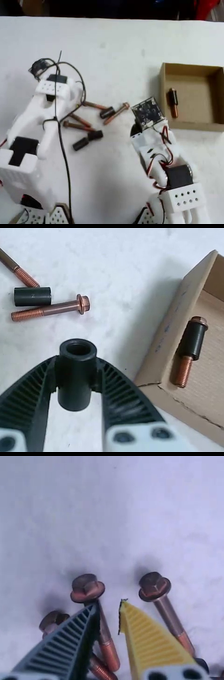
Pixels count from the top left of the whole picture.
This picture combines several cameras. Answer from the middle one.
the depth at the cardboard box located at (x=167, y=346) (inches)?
Roughly 7.3 in.
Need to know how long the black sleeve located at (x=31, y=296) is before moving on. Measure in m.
Roughly 0.032 m.
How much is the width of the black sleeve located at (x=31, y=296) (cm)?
Roughly 1.6 cm.
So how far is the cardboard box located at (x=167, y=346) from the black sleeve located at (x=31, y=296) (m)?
Roughly 0.124 m.
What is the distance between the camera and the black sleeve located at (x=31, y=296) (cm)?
Roughly 20.4 cm.
